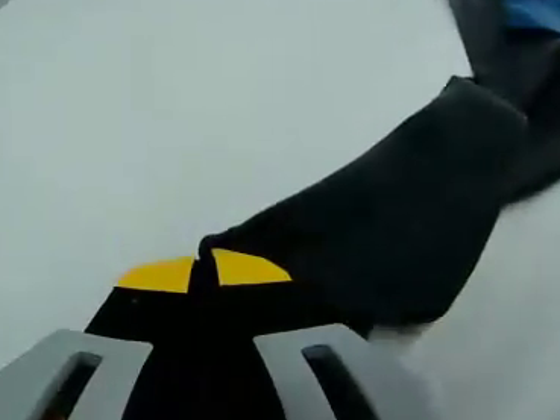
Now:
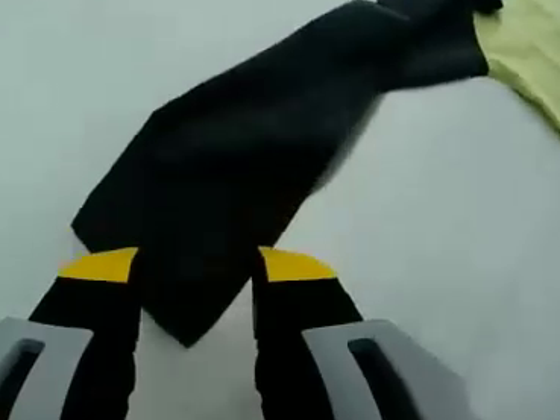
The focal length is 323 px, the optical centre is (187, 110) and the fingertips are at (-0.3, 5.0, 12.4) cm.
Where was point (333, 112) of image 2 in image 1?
[454, 247]
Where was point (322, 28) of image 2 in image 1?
[432, 130]
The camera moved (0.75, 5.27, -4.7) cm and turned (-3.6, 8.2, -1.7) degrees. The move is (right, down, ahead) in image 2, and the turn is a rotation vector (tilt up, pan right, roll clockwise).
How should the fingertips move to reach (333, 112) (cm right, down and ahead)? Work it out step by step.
Same point in image 1: (454, 247)
Lens distortion: too large to triangulate
Depth by eye: about 14.6 cm
Right of the camera: about 7.1 cm
Down from the camera: about 0.1 cm
From the fingertips = (right, down, depth) - fingertips = (7.1, 0.1, 14.6) - (-0.3, 5.0, 12.4) = (7.4, -4.9, 2.2) cm
Would closing now pinch that exact spot? no
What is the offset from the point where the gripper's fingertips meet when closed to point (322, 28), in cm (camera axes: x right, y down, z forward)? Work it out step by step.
Same point in image 1: (432, 130)
Lens distortion: too large to triangulate
Depth by eye: about 17.7 cm
Right of the camera: about 8.1 cm
Down from the camera: about -4.9 cm
From the fingertips = (right, down, depth) - fingertips = (8.1, -4.9, 17.7) - (-0.3, 5.0, 12.4) = (8.4, -9.9, 5.3) cm
Would closing now pinch that exact spot? no
